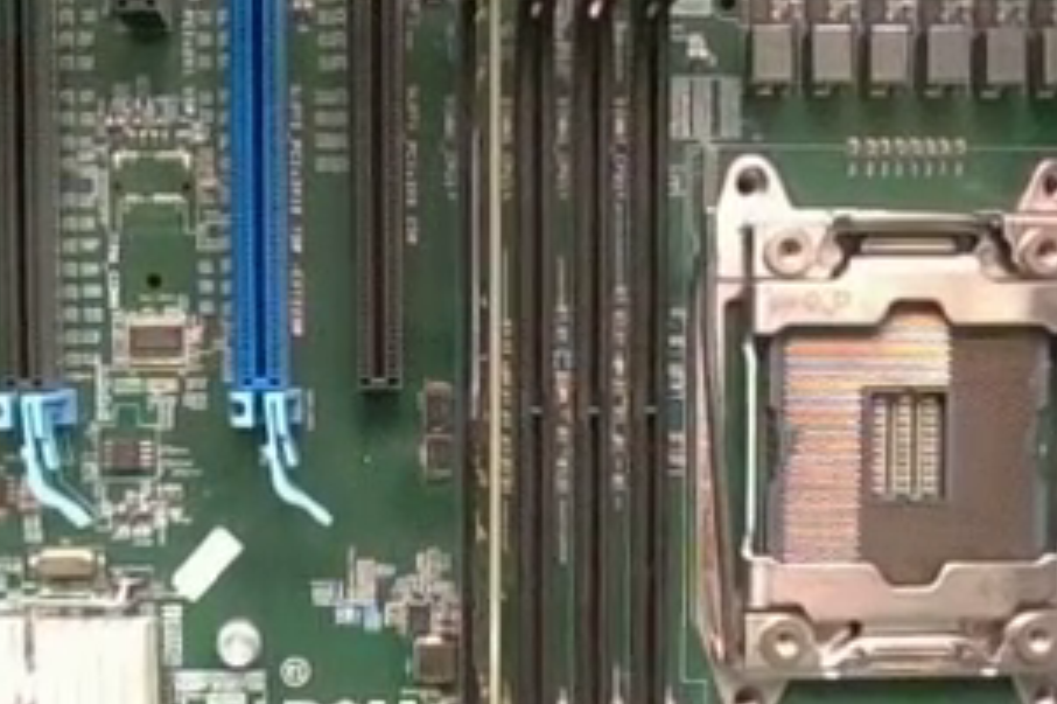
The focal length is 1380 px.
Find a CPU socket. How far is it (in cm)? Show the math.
Location: (897, 369)
Endpoints: (901, 210), (906, 676)
Size in pixels = sqrt((906 - 901)^2 + (676 - 210)^2) = 466 px
True size ≈ 8.4 cm
Distance = focal length * true size / size in pixels = 1380 * 8.4 / 466 = 24.9 cm
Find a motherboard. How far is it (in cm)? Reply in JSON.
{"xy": [505, 316], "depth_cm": 24.7}
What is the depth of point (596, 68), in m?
0.24
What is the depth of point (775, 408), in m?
0.25
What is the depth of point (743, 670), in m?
0.25
